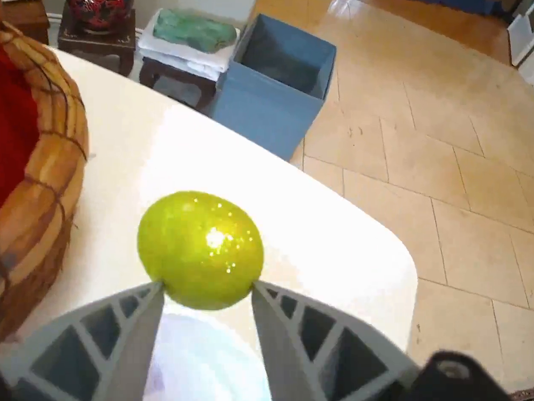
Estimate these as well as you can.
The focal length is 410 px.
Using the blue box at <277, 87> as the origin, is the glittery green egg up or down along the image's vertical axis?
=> Down.
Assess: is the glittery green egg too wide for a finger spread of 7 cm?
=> No.
